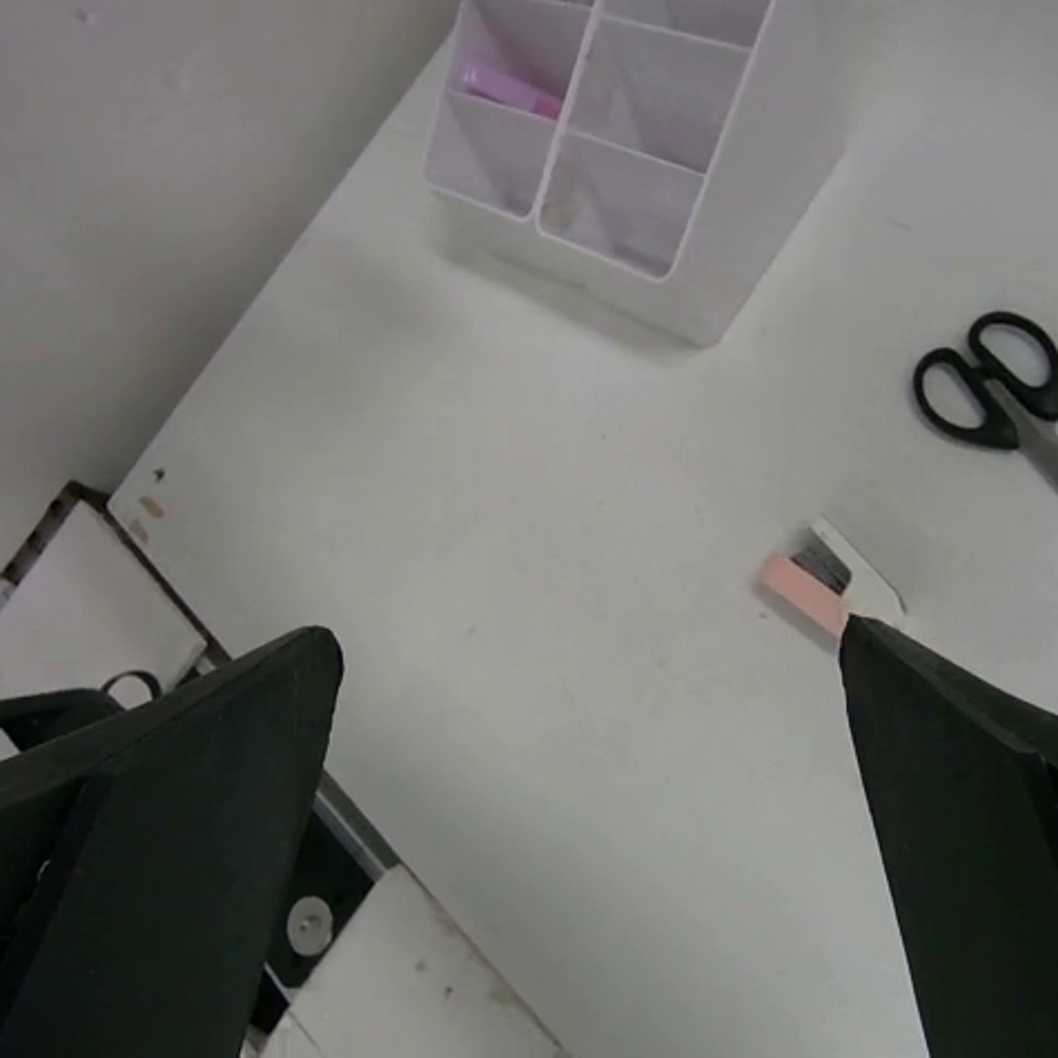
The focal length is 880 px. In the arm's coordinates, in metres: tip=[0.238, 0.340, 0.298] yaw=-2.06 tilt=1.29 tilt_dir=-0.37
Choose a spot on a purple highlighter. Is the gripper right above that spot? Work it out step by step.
Purple highlighter: at (488, 83)
Spot straight below the gripper: (857, 794)
Offset right in the picture ≈ -0.142 m
Offset up in the picture ≈ 0.377 m
Picture right, in the arm's axes = (cos(yaw), sin(yaw)) = (cos(-2.06), sin(-2.06)) = (-0.470, -0.883)
Picture up, in the arm's axes = (-sin(yaw), cos(yaw)) = (0.883, -0.470)
Move = offset right * picture right + offset up * picture up = -0.142 * (-0.470, -0.883) + 0.377 * (0.883, -0.470) = (0.400, -0.052) m
Target = tip + move = (0.238, 0.340) + (0.400, -0.052) = (0.638, 0.288) m
Distance to move = sqrt(0.400^2 + (-0.052)^2) = 0.403 m
Lined up (within 0.02 m)? 0.403 >= 0.02, so no
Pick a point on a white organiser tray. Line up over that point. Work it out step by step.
White organiser tray: at (691, 145)
Spot straight below the gripper: (857, 794)
Offset right in the picture ≈ -0.045 m
Offset up in the picture ≈ 0.346 m
Picture right, in the arm's axes = (cos(yaw), sin(yaw)) = (cos(-2.06), sin(-2.06)) = (-0.470, -0.883)
Picture up, in the arm's axes = (-sin(yaw), cos(yaw)) = (0.883, -0.470)
Move = offset right * picture right + offset up * picture up = -0.045 * (-0.470, -0.883) + 0.346 * (0.883, -0.470) = (0.327, -0.123) m
Target = tip + move = (0.238, 0.340) + (0.327, -0.123) = (0.565, 0.217) m
Distance to move = sqrt(0.327^2 + (-0.123)^2) = 0.349 m
Lined up before moving (within 0.02 m)? 0.349 >= 0.02, so no
